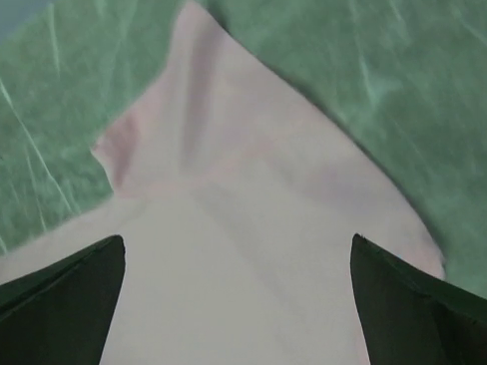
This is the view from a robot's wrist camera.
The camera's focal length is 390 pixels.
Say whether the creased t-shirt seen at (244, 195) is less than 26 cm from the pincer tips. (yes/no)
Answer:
Yes
